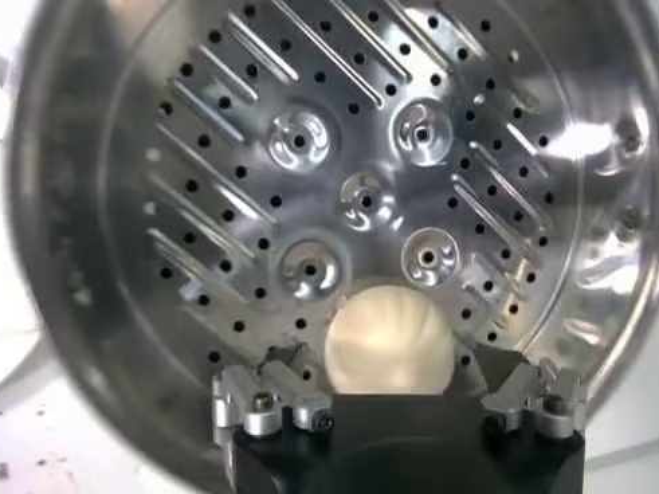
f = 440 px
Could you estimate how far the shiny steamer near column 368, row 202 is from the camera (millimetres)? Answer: approx. 262 millimetres
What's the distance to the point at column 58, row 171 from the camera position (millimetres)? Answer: approx. 195 millimetres
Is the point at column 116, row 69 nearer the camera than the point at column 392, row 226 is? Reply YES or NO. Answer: YES
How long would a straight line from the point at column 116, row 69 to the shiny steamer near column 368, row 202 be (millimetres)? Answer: approx. 142 millimetres
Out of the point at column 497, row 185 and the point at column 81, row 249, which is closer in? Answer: the point at column 81, row 249
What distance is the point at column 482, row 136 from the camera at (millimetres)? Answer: approx. 262 millimetres
